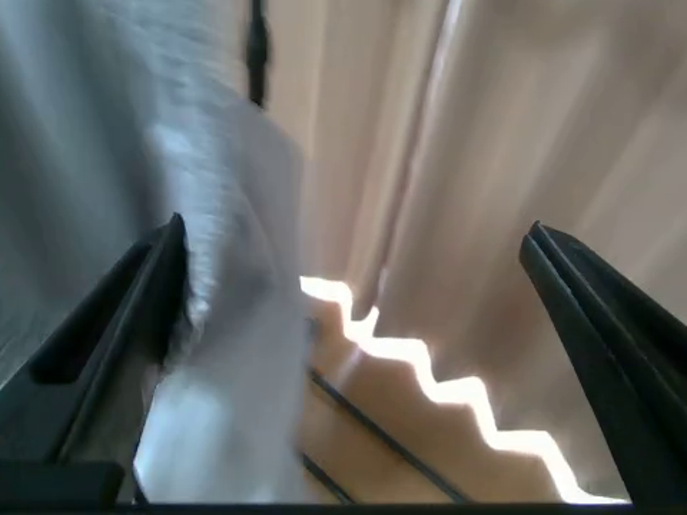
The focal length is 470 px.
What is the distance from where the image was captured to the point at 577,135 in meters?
0.53

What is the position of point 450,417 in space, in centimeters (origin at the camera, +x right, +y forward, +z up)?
(23.4, 101.4, -35.0)

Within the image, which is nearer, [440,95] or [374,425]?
[440,95]

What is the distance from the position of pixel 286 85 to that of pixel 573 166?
1.418ft

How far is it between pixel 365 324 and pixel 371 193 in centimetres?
36.8

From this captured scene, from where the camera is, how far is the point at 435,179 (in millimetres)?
675

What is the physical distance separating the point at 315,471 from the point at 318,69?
768 mm

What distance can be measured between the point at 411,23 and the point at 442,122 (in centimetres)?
12.8

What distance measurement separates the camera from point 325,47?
2.072 feet

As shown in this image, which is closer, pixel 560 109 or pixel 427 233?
pixel 560 109

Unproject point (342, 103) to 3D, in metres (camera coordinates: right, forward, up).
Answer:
(-0.001, 0.680, 0.226)

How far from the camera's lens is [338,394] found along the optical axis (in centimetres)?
103.4

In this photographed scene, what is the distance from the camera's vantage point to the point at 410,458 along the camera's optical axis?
96.5cm

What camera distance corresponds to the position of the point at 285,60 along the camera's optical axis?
27.27 inches

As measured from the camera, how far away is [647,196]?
0.53 metres

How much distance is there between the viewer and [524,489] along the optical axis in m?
0.94

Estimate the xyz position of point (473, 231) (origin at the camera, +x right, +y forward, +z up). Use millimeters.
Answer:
(193, 695, 39)

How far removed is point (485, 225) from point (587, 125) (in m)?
0.20

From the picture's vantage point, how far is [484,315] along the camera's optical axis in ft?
2.60

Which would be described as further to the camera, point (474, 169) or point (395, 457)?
point (395, 457)

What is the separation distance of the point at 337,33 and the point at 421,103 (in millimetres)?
146
